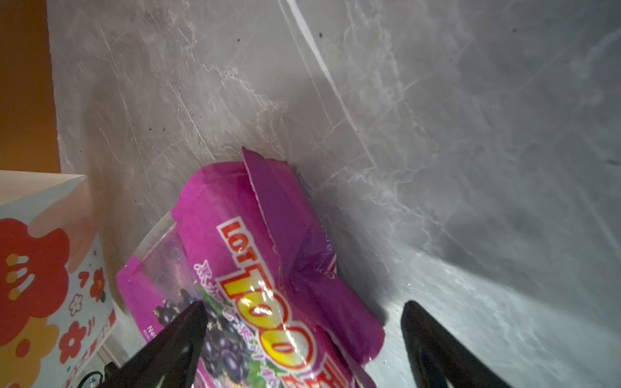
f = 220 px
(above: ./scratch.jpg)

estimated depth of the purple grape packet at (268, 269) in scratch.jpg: 8.5 cm
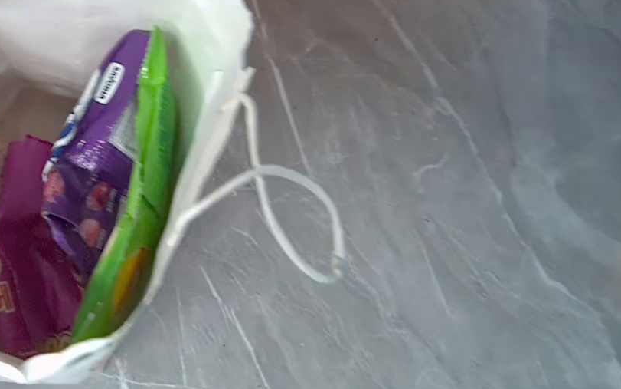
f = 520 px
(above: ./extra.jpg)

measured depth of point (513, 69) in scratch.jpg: 9.2 cm
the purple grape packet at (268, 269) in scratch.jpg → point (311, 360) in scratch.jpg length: 3.7 cm
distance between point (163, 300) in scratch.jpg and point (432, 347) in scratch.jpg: 14.4 cm
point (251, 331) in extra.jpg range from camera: 43.2 cm
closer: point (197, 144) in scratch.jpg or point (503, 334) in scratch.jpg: point (503, 334) in scratch.jpg
